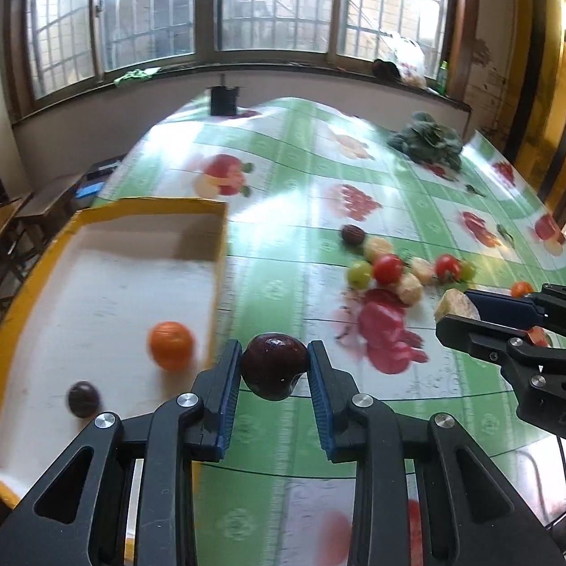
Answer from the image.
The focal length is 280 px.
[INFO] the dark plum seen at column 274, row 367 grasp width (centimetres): 2.6
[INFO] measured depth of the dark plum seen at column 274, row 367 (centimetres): 10.5
